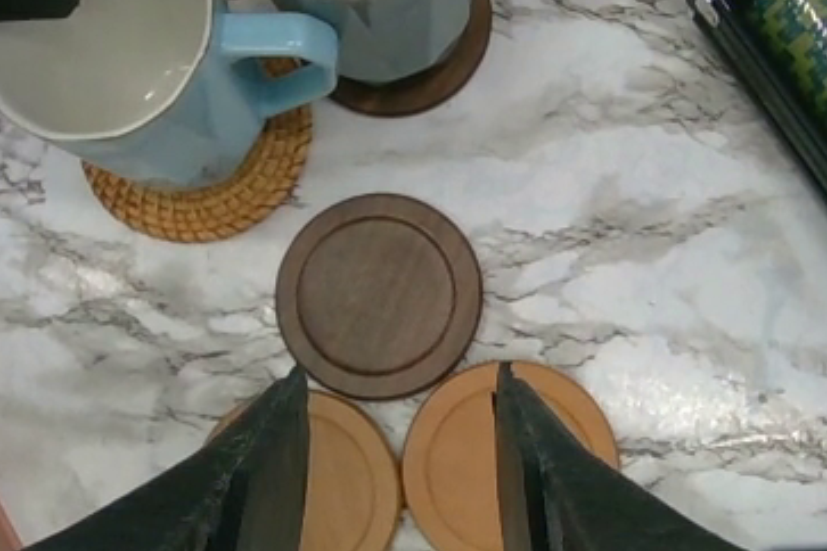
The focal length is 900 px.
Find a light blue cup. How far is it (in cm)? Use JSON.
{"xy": [149, 85], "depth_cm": 31.3}
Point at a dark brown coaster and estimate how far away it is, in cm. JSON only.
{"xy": [377, 301], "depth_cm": 38.6}
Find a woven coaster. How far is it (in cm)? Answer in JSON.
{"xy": [219, 210], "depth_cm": 39.6}
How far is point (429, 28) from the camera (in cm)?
33.6
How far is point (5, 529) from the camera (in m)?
0.388
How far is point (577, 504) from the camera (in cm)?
9.2
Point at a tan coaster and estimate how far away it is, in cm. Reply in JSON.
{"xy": [351, 504], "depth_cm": 37.3}
